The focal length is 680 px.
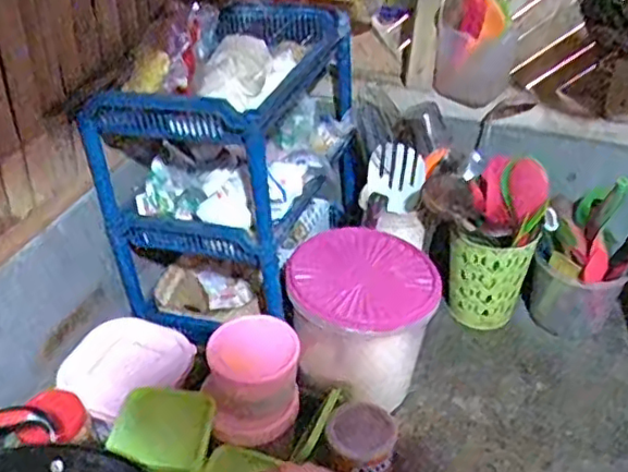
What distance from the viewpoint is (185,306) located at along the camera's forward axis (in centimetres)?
107.5

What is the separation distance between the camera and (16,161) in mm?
800

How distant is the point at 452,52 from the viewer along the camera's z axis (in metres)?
1.070

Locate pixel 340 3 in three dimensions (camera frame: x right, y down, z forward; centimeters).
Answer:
(4.0, -35.4, 103.7)

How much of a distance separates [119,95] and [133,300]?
33.3 centimetres

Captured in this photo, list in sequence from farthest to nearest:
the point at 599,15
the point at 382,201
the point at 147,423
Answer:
the point at 382,201
the point at 599,15
the point at 147,423

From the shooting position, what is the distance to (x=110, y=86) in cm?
87.6

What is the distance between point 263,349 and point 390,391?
0.197 meters

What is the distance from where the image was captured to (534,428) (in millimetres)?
949

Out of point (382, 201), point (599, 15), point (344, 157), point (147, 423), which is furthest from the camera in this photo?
point (344, 157)

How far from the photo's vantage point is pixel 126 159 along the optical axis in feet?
3.252

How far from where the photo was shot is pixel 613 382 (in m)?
1.018

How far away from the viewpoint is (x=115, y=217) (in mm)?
954

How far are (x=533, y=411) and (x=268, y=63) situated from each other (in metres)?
0.614

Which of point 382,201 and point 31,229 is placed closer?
point 31,229

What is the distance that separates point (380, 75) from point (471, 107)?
17.2 centimetres

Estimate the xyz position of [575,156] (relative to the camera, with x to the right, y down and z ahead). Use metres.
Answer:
(0.411, -0.125, 1.064)

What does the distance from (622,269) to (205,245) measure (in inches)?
24.29

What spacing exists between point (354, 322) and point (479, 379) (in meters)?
0.271

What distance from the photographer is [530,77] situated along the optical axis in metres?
1.253

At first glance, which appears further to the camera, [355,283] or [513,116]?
[513,116]

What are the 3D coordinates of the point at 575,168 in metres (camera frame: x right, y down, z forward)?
(0.418, -0.108, 1.081)

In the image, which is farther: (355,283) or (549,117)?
(549,117)
